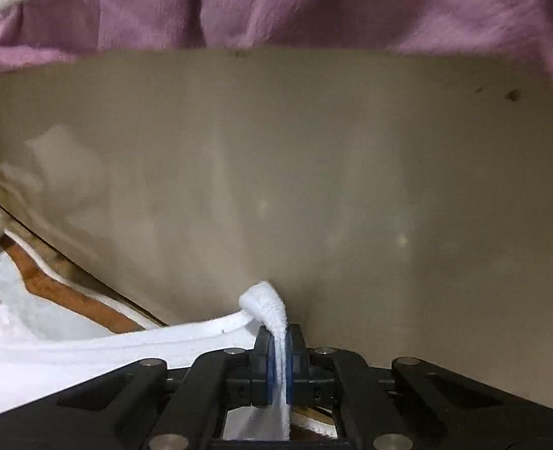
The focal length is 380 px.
[INFO] pixel (458, 192) vs pixel (325, 376) farther: pixel (458, 192)
[INFO] pixel (141, 294) vs pixel (381, 11) farther: pixel (141, 294)
[INFO] pixel (114, 244) vs pixel (519, 356) farther: pixel (114, 244)
[INFO] viewer distance to pixel (549, 253): 103 mm
